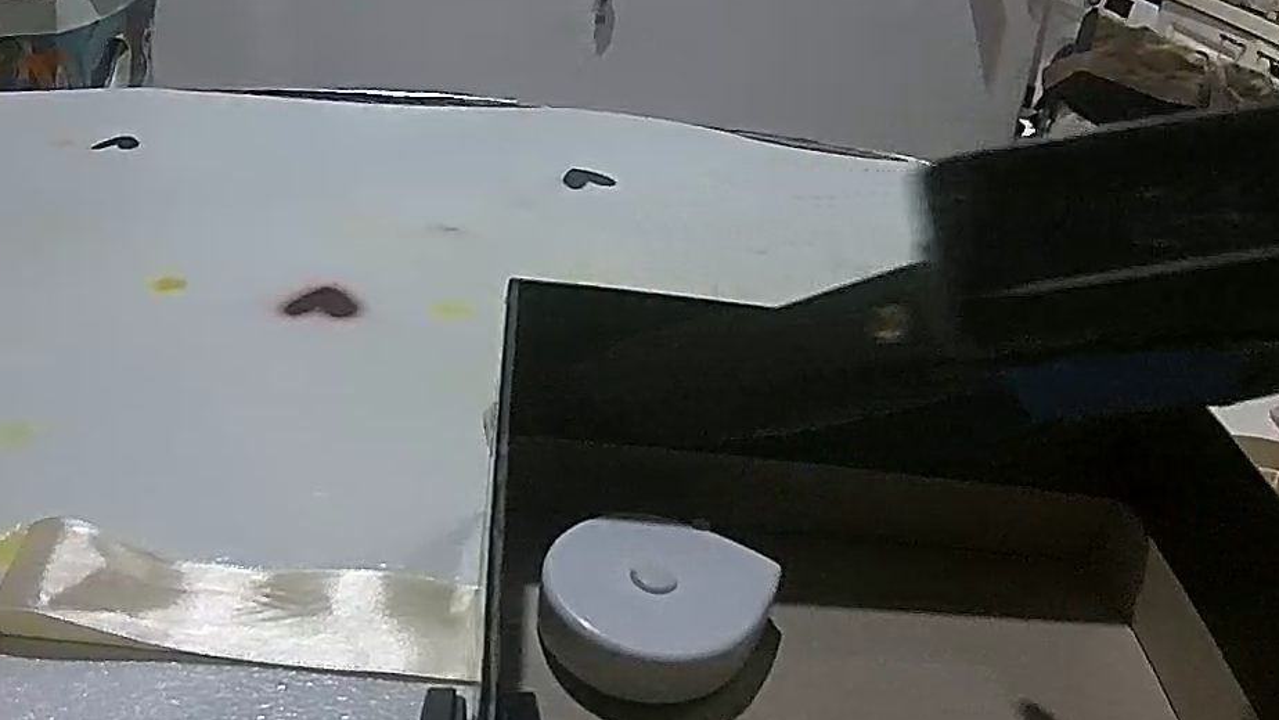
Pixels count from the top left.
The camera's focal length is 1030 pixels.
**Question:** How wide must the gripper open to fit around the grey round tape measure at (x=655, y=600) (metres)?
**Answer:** 0.055

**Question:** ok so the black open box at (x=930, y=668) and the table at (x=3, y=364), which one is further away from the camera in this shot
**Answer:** table

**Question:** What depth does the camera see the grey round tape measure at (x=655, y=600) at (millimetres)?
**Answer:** 235

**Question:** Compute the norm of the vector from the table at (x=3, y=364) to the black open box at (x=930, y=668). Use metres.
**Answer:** 0.307

